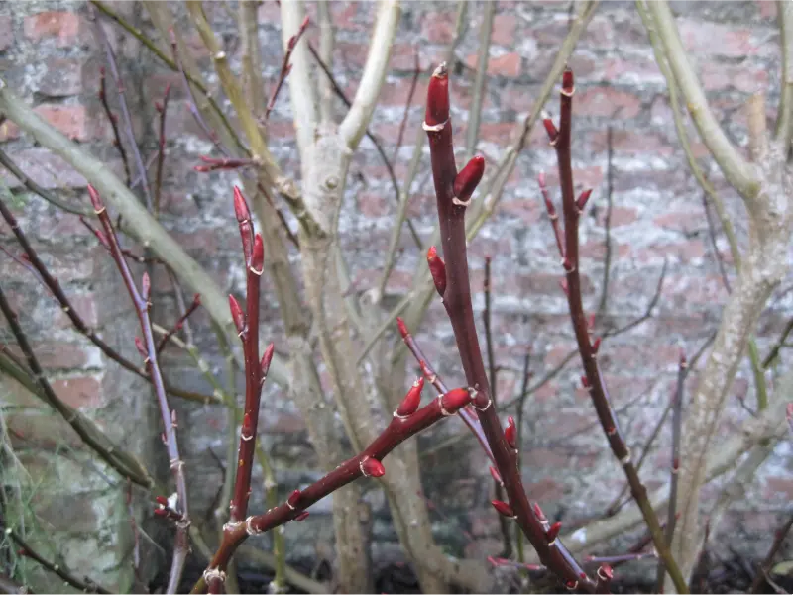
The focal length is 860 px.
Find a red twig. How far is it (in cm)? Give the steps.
Position in the image: (467, 330)
Edges: (435, 72), (570, 587)
Size in pixels = sqrt((570 - 435)^2 + (587 - 72)^2) = 532 px
Actual size ≈ 16.7 cm
Depth = focal length * actual size / size in pixels = 860 * 16.7 / 532 = 27.0 cm
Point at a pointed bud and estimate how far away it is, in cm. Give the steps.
Position in the image: (437, 97)
Edges: (434, 126), (443, 62)
Size in pixels = sqrt((443 - 434)^2 + (126 - 62)^2) = 65 px
Actual size ≈ 1.7 cm
Depth = focal length * actual size / size in pixels = 860 * 1.7 / 65 = 22.5 cm
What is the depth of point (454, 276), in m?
0.263
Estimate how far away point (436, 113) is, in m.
0.233
